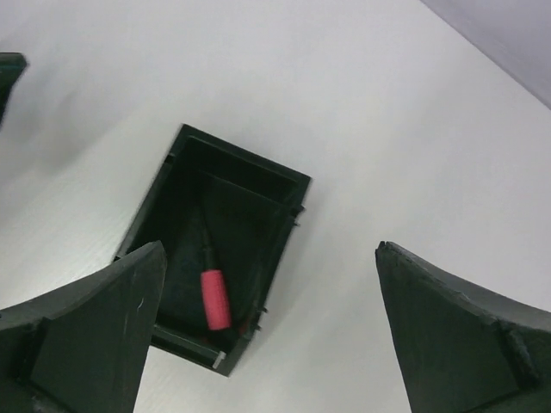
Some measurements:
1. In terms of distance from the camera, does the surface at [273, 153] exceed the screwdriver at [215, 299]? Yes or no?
yes
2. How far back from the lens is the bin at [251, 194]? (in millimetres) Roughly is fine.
about 375 millimeters
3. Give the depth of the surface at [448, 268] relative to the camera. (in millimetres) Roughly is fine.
about 398 millimeters
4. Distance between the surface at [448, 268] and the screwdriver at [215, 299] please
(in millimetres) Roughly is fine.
about 249 millimeters
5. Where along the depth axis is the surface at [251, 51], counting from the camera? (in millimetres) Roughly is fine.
about 418 millimeters
